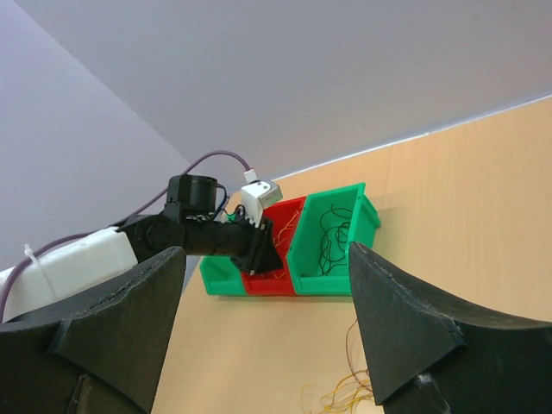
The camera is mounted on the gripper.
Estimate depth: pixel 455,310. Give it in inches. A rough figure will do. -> Relative to the camera, pixel 455,310 sits at a depth of 3 inches.
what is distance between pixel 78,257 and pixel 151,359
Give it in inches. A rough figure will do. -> The distance from pixel 78,257 to pixel 151,359 is 13 inches.
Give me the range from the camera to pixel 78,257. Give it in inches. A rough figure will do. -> The camera is separated from pixel 78,257 by 15 inches.
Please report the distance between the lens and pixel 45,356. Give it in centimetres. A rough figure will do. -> Pixel 45,356 has a depth from the camera of 6 centimetres.
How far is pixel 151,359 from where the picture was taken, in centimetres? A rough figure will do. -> From where the picture was taken, pixel 151,359 is about 11 centimetres away.
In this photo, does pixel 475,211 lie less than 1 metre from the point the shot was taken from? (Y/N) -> Y
